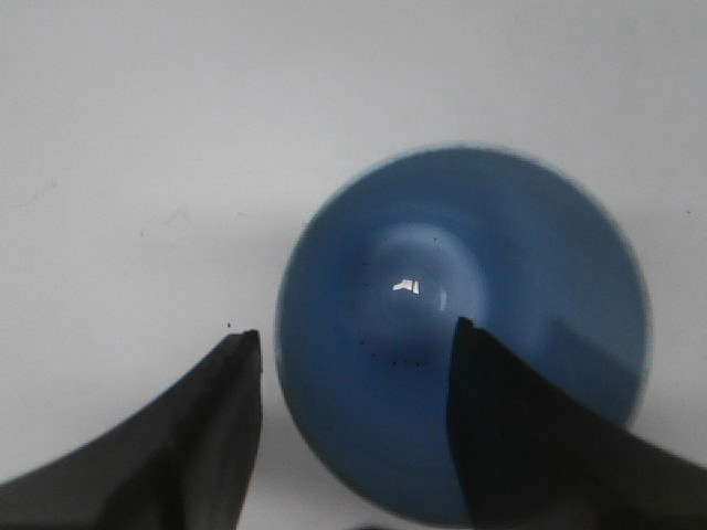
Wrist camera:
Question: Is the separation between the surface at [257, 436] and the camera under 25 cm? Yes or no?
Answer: Yes.

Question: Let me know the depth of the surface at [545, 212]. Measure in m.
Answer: About 0.129 m.

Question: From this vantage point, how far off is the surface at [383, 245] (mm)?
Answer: About 189 mm.

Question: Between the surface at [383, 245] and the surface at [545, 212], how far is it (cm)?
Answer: About 7.0 cm.

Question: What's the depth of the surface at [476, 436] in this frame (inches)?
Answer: About 4.2 in.

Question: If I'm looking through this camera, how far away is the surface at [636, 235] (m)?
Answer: About 0.195 m.

